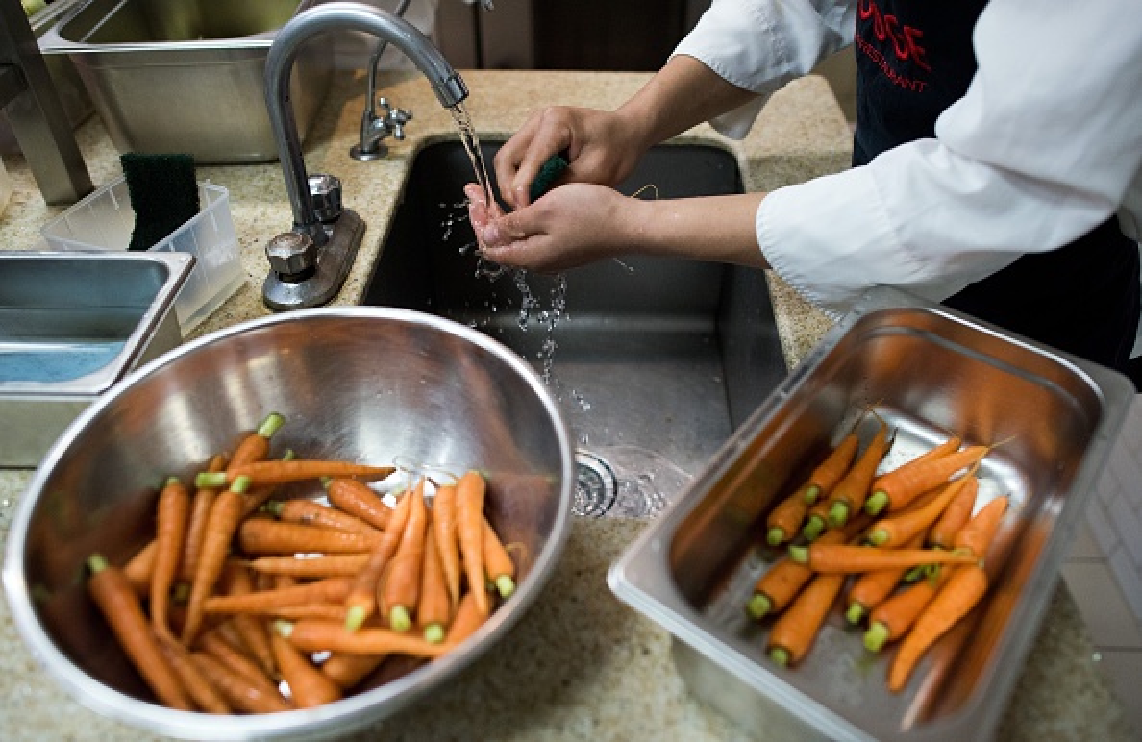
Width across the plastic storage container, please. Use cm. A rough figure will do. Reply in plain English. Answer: Around 19 centimeters across.
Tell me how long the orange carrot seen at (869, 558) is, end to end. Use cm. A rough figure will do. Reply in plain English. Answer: around 14 centimeters
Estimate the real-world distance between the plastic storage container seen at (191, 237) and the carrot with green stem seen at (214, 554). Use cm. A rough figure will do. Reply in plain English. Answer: Estimated: 39 centimeters.
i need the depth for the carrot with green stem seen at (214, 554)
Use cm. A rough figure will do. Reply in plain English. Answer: Approximately 83 centimeters.
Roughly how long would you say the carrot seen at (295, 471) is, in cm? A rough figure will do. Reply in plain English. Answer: around 16 centimeters
